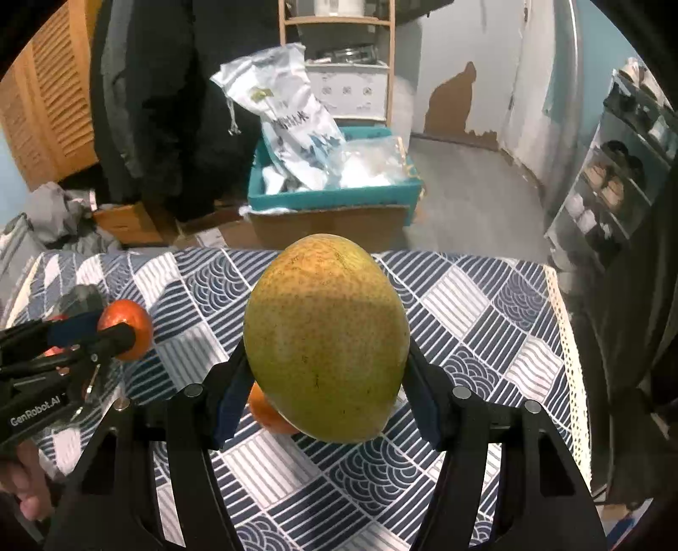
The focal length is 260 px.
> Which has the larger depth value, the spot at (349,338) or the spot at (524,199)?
The spot at (524,199)
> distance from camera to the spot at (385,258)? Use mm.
About 324 mm
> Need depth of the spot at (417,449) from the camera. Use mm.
About 212 mm
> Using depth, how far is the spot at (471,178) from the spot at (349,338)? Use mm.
About 1406 mm
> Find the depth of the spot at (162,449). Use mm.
About 191 mm
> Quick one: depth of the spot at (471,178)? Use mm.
About 1151 mm
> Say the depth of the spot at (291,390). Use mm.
About 79 mm
